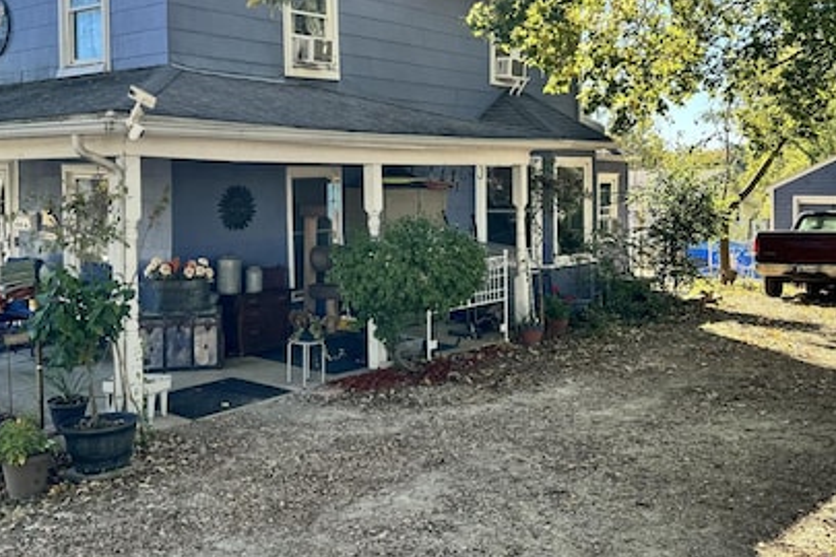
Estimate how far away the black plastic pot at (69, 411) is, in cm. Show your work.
Endpoints: (47, 403), (87, 403)
True size ≈ 32.7 cm
Size in the image = 87 − 47 = 40 px
Focal length ≈ 870 px
Depth = focal length × true size ÷ size in the image = 870 × 32.7 ÷ 40 = 711.2 cm
